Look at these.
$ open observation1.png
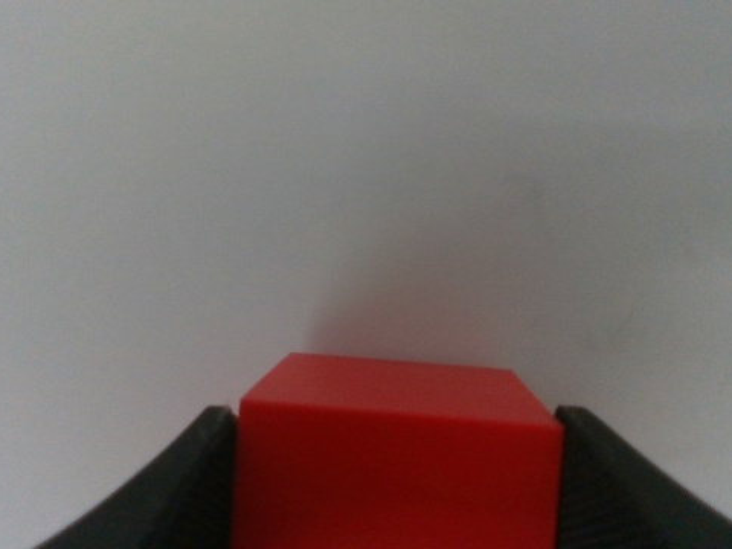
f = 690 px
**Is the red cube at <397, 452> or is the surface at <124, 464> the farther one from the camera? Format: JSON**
{"value": "surface at <124, 464>"}

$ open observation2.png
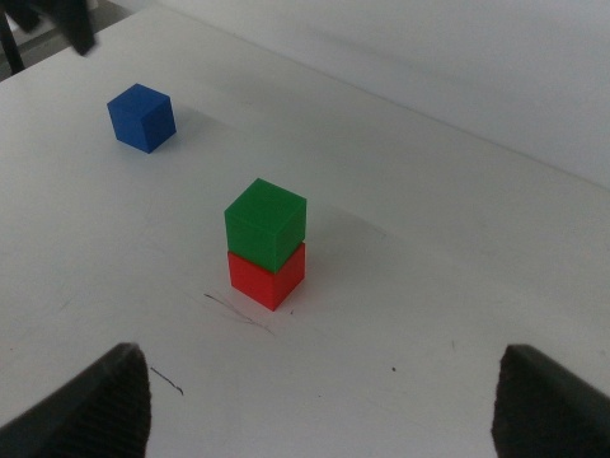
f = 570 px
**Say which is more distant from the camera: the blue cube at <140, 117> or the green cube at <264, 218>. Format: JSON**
{"value": "blue cube"}

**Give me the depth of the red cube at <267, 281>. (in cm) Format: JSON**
{"value_cm": 50.4}

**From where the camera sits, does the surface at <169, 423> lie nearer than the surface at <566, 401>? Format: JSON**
{"value": false}

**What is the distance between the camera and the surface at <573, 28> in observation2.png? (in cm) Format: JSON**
{"value_cm": 57.9}

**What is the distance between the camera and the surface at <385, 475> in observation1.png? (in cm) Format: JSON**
{"value_cm": 10.5}

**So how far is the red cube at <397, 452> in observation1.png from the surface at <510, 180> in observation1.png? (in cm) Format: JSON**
{"value_cm": 8.2}

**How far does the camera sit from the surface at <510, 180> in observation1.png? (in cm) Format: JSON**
{"value_cm": 16.4}

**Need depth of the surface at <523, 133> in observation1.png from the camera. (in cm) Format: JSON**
{"value_cm": 16.4}

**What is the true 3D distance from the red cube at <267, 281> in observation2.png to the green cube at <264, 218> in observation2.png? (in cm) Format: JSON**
{"value_cm": 6.9}

